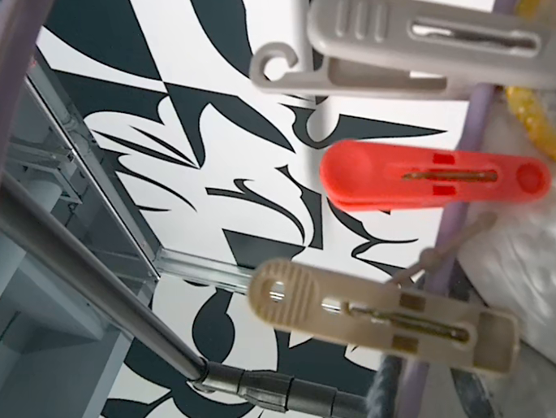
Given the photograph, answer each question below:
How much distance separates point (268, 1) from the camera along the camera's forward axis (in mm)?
464

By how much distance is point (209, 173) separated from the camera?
2.459 ft

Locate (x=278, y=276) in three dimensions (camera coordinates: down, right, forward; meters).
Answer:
(0.010, 0.001, 0.100)

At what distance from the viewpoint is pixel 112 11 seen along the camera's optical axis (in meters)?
0.54

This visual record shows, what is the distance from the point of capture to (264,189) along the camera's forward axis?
2.435ft

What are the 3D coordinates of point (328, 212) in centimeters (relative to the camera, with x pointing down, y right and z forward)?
(0.2, 7.2, 74.3)

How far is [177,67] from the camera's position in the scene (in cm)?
57.9

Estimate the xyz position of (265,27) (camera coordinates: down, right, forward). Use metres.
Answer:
(-0.154, -0.009, 0.490)

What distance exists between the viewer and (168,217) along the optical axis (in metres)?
0.91

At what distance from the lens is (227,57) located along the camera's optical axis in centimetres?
54.1

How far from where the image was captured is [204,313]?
1015 mm

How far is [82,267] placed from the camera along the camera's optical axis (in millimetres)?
331
